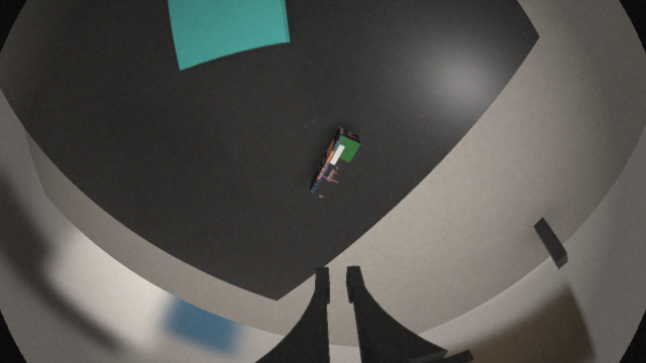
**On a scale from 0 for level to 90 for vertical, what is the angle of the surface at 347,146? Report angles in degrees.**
0°

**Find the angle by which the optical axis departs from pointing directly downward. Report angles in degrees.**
36°

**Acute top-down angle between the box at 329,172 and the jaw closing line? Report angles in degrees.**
66°

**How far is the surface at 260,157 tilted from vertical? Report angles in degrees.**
90°

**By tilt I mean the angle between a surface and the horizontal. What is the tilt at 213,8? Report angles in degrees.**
0°

